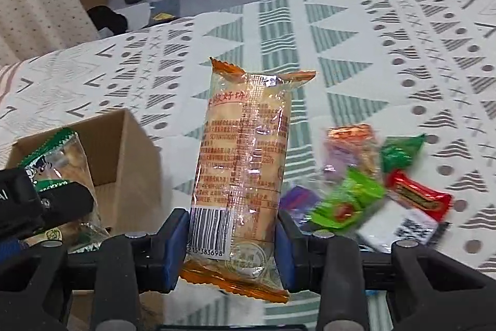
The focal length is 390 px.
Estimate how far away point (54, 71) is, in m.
0.703
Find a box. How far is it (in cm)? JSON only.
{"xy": [127, 151], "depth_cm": 32.8}
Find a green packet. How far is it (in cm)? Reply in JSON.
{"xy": [63, 158], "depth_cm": 20.5}
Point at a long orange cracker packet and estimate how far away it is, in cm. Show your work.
Position in the image: (246, 166)
Opposite edges: (233, 292), (262, 73)
Size in pixels = sqrt((262 - 233)^2 + (292 - 73)^2) = 221 px
True size: about 8.1 cm
Depth = focal length * true size / size in pixels = 390 * 8.1 / 221 = 14.3 cm
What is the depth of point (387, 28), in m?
0.531
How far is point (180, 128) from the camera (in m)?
0.480
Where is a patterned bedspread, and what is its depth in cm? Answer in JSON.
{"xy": [480, 93], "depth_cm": 39.4}
